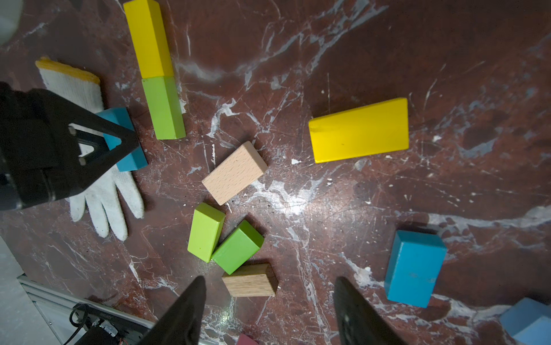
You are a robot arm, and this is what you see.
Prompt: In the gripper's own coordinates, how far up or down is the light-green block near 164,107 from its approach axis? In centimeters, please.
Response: up by 6.0 centimeters

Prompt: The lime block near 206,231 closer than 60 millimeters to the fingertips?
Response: no

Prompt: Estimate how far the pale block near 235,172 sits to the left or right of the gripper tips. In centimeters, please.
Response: left by 3.1 centimeters

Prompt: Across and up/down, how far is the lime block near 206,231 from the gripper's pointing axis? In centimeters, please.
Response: left by 6.9 centimeters / down by 5.5 centimeters

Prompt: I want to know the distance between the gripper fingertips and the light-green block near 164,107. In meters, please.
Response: approximately 0.160 meters

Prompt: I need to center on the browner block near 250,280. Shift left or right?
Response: left

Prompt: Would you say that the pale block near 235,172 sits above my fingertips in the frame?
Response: yes

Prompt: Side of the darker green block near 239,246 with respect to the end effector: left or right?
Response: left

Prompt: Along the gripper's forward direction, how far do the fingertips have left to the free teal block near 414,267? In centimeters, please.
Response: approximately 4.4 centimeters

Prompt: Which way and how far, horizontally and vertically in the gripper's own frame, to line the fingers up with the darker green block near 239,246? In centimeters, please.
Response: left by 3.2 centimeters / down by 6.4 centimeters

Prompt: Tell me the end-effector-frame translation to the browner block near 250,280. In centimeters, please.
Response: left by 2.1 centimeters / down by 10.5 centimeters / forward by 7.8 centimeters

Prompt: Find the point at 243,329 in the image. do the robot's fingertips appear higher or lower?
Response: higher

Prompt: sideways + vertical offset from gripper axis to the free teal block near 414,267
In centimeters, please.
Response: right by 11.4 centimeters / down by 4.2 centimeters

